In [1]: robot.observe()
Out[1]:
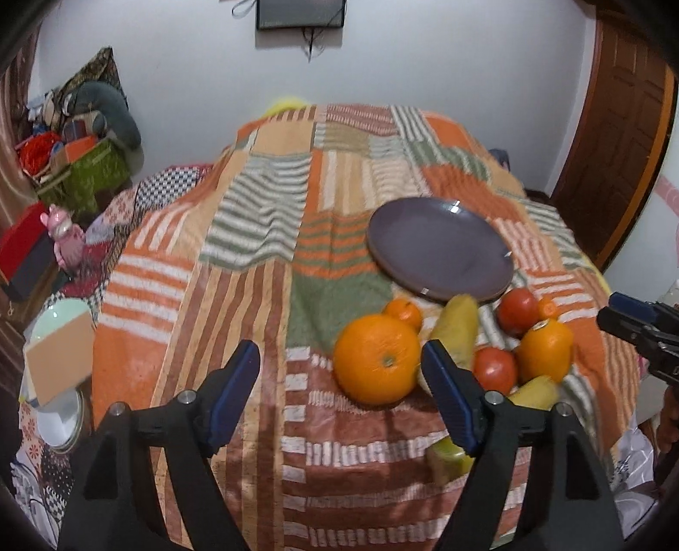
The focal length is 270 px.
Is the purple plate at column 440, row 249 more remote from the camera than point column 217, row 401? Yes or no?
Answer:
yes
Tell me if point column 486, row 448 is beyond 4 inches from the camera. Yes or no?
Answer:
no
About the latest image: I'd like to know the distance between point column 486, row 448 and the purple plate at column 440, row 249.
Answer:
11.4 inches
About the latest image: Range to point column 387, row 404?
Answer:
7.1 inches
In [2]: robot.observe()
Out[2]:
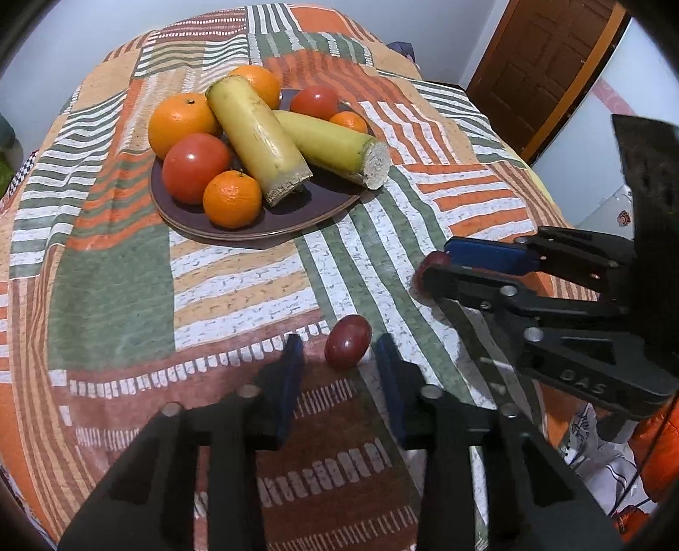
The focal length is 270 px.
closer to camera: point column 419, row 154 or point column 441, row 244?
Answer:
point column 441, row 244
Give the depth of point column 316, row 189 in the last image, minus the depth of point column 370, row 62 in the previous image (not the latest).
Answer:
-31.9 inches
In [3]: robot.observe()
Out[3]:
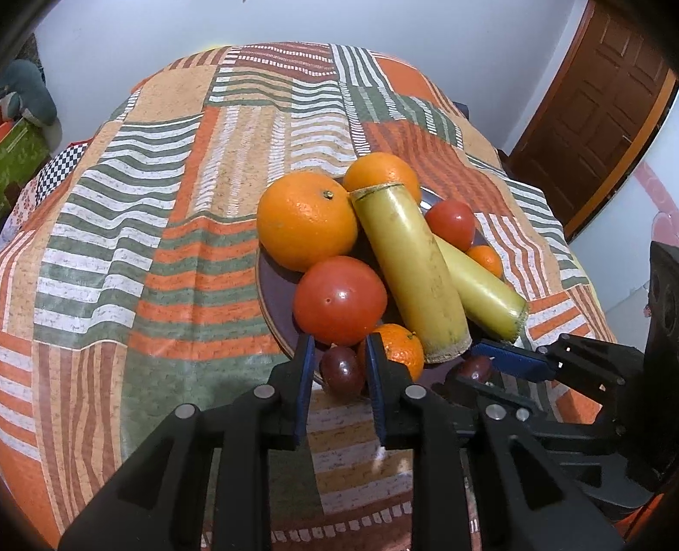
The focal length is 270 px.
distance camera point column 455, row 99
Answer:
49.6 inches
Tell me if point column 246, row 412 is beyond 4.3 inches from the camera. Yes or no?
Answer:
no
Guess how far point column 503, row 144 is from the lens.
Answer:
67.5 inches
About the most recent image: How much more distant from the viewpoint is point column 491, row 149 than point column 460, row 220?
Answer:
9.9 inches
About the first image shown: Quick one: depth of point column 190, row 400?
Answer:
2.6 inches
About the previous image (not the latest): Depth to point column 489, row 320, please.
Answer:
5.7 inches
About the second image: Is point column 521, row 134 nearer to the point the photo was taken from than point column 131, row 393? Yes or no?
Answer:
no
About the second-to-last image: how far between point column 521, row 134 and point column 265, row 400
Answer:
81.6 inches
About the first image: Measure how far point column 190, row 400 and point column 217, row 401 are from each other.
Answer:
0.3 inches
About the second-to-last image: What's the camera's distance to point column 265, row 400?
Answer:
3.0 inches
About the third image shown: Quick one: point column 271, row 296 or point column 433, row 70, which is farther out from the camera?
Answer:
point column 433, row 70
